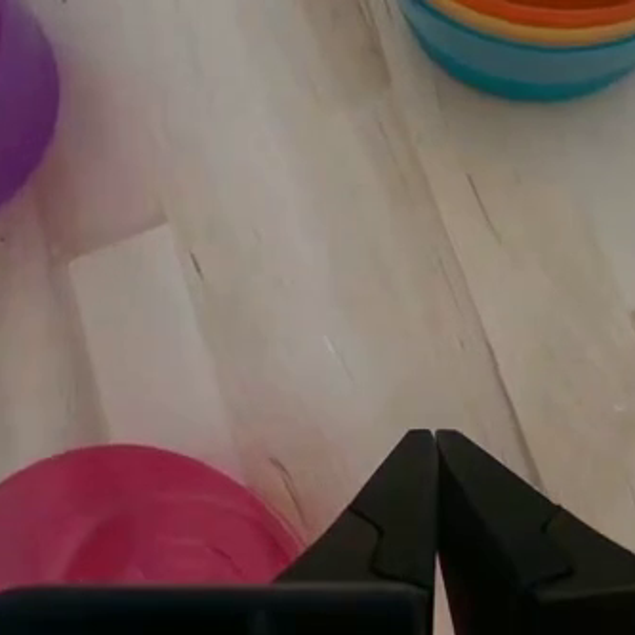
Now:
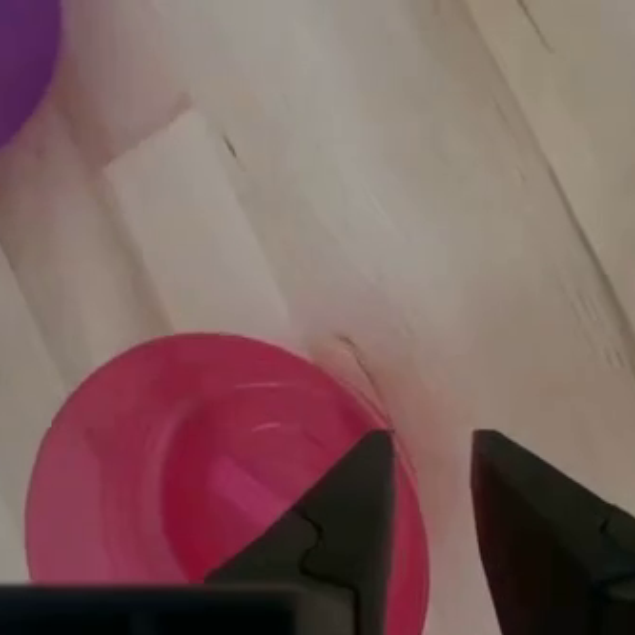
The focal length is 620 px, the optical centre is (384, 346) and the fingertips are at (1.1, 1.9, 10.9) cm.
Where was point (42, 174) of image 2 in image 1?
[2, 258]
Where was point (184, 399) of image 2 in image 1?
[102, 507]
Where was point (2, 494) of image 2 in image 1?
out of view
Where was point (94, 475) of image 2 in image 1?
out of view
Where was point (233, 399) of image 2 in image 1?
[153, 512]
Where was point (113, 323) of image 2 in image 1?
[47, 427]
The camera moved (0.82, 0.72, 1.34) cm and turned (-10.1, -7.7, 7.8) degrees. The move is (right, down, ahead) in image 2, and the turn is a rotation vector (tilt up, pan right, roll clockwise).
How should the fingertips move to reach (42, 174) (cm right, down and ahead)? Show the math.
Same point in image 1: (2, 258)
Lens distortion: small
With the camera's turn undone = (2, 258) rotated by (10.1, 7.7, -7.8) degrees = (83, 199)
Disparity in x = 83 - 42 = 41 px
Pixels from centre = 83 - 384 = -301 px
Depth = (focal length · move right - pixels from centre · move ahead) / disparity = (620 · 0.82 - (-301) · 1.34) / 41 = (508.4 - (-403.34)) / 41 = 911.74 / 41 = 22.2 cm
Right of the camera ≈ -12.4 cm
Down from the camera ≈ -6.2 cm
From the fingertips = (right, down, depth) - fingertips = (-12.4, -6.2, 22.2) - (1.1, 1.9, 10.9) = (-13.5, -8.1, 11.3) cm
Would closing now pinch that exact spot? no
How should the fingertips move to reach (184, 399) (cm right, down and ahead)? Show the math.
Same point in image 1: (102, 507)
Lens distortion: small
With the camera's turn undone = (102, 507) rotated by (10.1, 7.7, -7.8) degrees = (220, 418)
Disparity in x = 220 - 184 = 36 px
Pixels from centre = 220 - 384 = -164 px
Depth = (focal length · move right - pixels from centre · move ahead) / disparity = (620 · 0.82 - (-164) · 1.34) / 36 = (508.4 - (-219.76)) / 36 = 728.16 / 36 = 20.2 cm
Right of the camera = (x - centre x) · depth / focal length = (184 - 384) · 20.2 / 620 = -6.5 cm
Down from the camera = (y - centre y) · depth / focal length = (399 - 346) · 20.2 / 620 = 1.7 cm
From the fingertips = (right, down, depth) - fingertips = (-6.5, 1.7, 20.2) - (1.1, 1.9, 10.9) = (-7.6, -0.2, 9.3) cm
Would closing now pinch that exact spot? no
